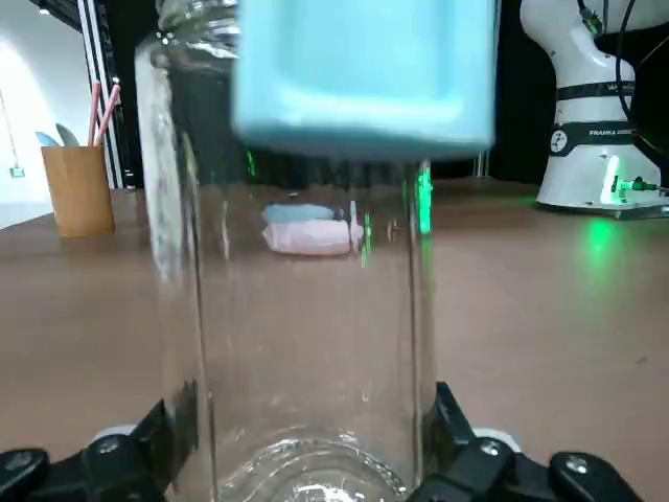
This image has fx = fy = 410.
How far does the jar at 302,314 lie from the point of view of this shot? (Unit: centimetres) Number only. 12.6
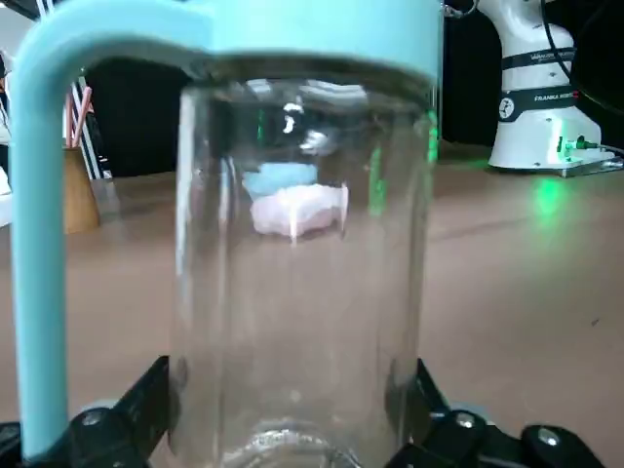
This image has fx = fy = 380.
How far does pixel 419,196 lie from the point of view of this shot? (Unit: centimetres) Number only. 11.3
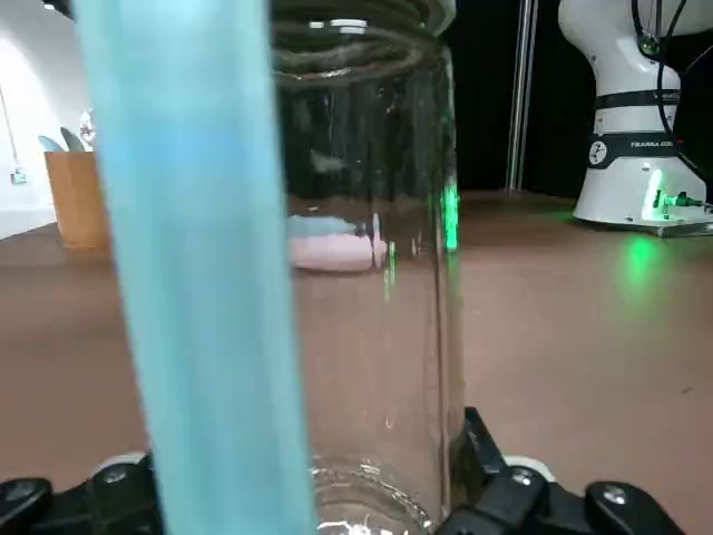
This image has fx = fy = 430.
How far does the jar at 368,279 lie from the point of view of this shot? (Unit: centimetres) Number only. 10.9
